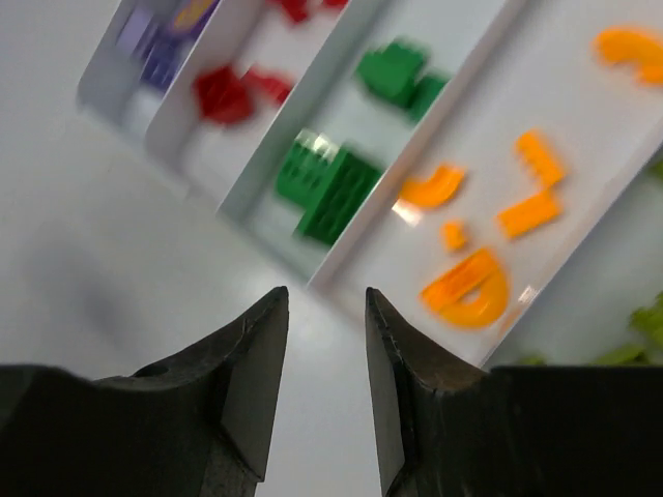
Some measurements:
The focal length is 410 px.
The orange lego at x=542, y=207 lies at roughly 22.5 centimetres from the camera.
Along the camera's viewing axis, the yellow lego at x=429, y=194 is 24.7 centimetres out.
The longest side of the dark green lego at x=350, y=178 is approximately 5.8 centimetres.
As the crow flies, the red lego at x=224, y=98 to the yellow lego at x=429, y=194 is 15.4 centimetres.
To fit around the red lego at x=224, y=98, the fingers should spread 3.5 centimetres.
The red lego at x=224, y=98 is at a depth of 27.9 centimetres.
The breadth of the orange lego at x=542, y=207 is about 1.6 centimetres.
